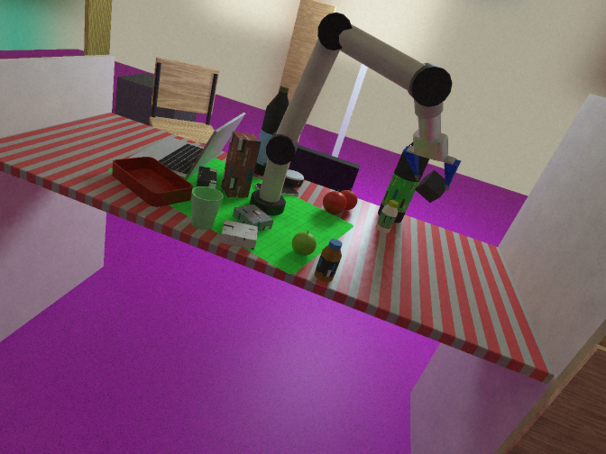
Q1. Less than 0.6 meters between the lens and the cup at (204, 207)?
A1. No

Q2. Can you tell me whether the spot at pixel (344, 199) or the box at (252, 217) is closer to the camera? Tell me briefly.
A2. The closer one is the box at (252, 217).

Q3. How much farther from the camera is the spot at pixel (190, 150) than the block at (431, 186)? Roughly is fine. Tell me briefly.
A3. It's 0.30 meters farther away.

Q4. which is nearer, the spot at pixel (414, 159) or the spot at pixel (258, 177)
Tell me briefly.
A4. The closer one is the spot at pixel (414, 159).

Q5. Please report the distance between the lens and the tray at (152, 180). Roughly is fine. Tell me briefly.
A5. The camera is 1.18 meters from the tray at (152, 180).

